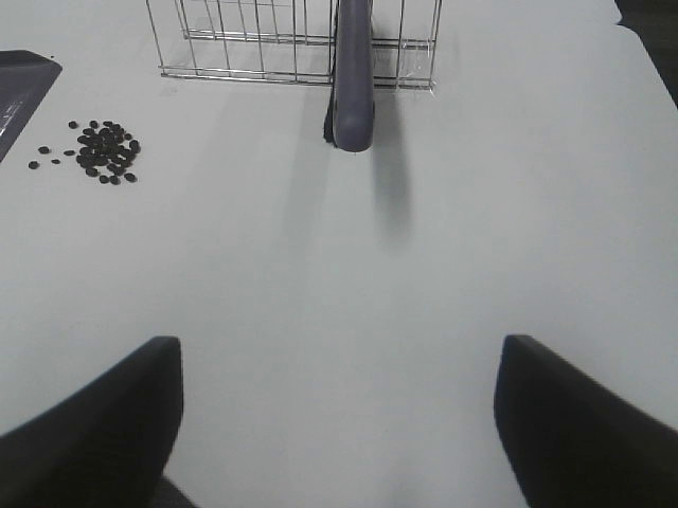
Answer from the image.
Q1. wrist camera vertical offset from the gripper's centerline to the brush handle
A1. Target offset 0.046 m up.

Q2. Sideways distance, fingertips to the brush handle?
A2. Best guess: 0.016 m to the right.

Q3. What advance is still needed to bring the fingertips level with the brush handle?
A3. Looks like 0.269 m.

